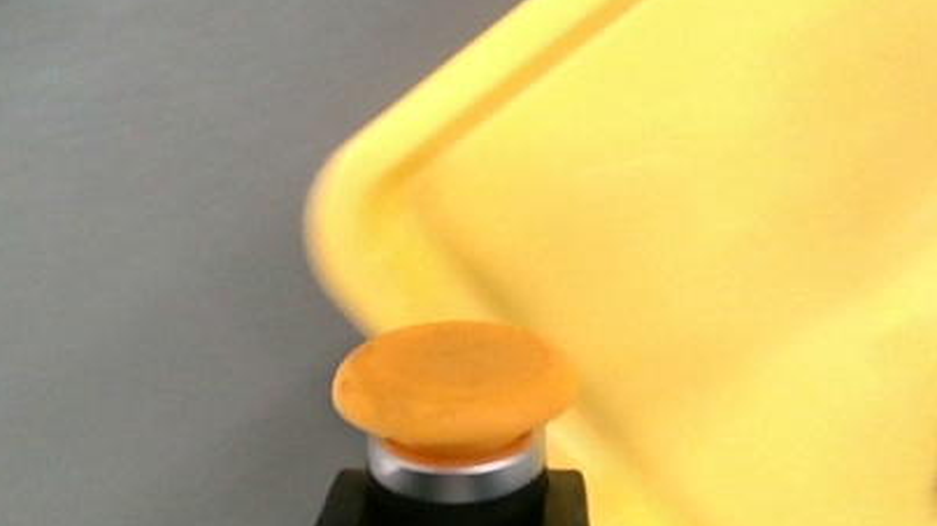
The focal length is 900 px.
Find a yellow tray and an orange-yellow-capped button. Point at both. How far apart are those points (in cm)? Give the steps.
Yellow tray: at (889, 87), depth ~ 28.8 cm
Orange-yellow-capped button: at (454, 394), depth ~ 14.2 cm
Difference in the image plane ~ 14.9 cm
Depth difference = 28.8 - 14.2 = 14.6 cm
Straight-line distance = sqrt(difference in the image plane**2 + depth difference**2) = sqrt(14.9**2 + 14.6**2) = 20.9 cm
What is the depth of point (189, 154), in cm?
30.7
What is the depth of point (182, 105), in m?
0.30
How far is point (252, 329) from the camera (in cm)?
32.9
